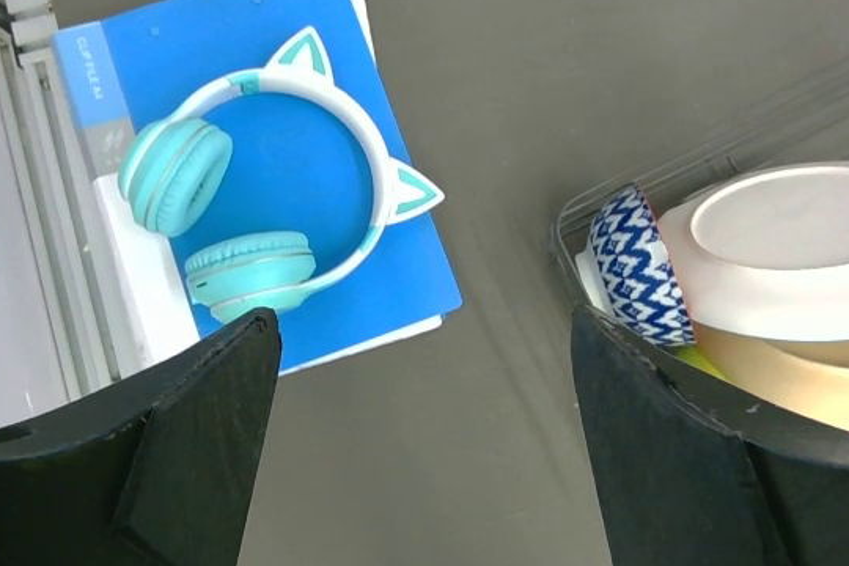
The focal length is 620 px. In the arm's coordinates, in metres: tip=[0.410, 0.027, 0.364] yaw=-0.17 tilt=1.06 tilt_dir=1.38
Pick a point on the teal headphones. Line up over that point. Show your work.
Teal headphones: pixel (175, 167)
Where the gripper would land: (410, 347)
Gap right in the image ≈ -0.158 m
Gap up in the image ≈ 0.117 m
Image right, in the arm's axes = (cos(yaw), sin(yaw)) = (cos(-0.17), sin(-0.17)) = (0.986, -0.169)
Image up, in the arm's axes = (-sin(yaw), cos(yaw)) = (0.169, 0.986)
Move = gap right × image right + gap up × image up = -0.158 × (0.986, -0.169) + 0.117 × (0.169, 0.986) = (-0.136, 0.142) m
Goal = tip + move = (0.410, 0.027) + (-0.136, 0.142) = (0.274, 0.169) m
Length of the move = √((-0.136)² + 0.142²) = 0.197 m
Lined up to begin with (within 0.02 m)? 0.197 ≥ 0.02, so no
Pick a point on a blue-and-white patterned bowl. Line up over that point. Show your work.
Blue-and-white patterned bowl: pixel (624, 242)
Where the gripper would land: (410, 347)
Gap right in the image ≈ 0.134 m
Gap up in the image ≈ 0.063 m
Image right, in the arm's axes = (cos(yaw), sin(yaw)) = (cos(-0.17), sin(-0.17)) = (0.986, -0.169)
Image up, in the arm's axes = (-sin(yaw), cos(yaw)) = (0.169, 0.986)
Move = gap right × image right + gap up × image up = 0.134 × (0.986, -0.169) + 0.063 × (0.169, 0.986) = (0.143, 0.039) m
Goal = tip + move = (0.410, 0.027) + (0.143, 0.039) = (0.553, 0.066) m
Length of the move = √(0.143² + 0.039²) = 0.148 m
Lined up to begin with (within 0.02 m)? 0.148 ≥ 0.02, so no
